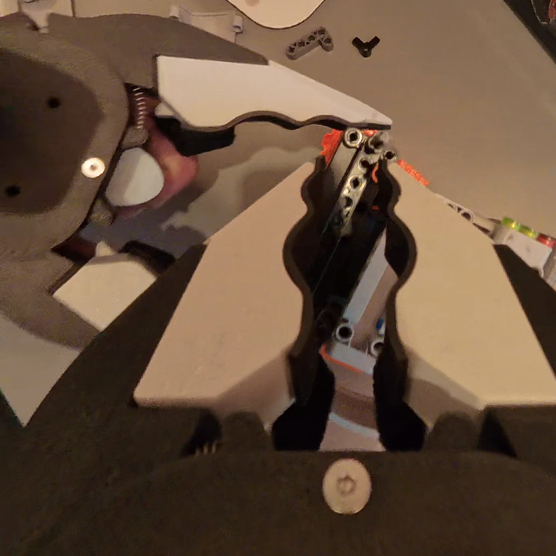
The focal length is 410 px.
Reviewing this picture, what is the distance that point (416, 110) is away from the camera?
0.814 feet

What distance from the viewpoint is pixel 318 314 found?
173 mm

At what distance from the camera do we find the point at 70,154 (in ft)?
0.470

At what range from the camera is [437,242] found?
0.089m

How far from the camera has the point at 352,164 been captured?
0.489ft

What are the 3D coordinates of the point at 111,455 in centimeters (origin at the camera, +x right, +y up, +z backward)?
(-2.1, -2.2, -6.6)

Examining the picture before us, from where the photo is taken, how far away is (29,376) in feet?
1.025

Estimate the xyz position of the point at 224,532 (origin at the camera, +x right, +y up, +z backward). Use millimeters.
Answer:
(-5, -27, -54)

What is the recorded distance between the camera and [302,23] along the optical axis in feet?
0.861

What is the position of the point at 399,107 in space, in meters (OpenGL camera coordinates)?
(0.084, 0.117, -0.251)

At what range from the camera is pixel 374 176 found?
0.151 metres

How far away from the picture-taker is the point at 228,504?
0.182 feet
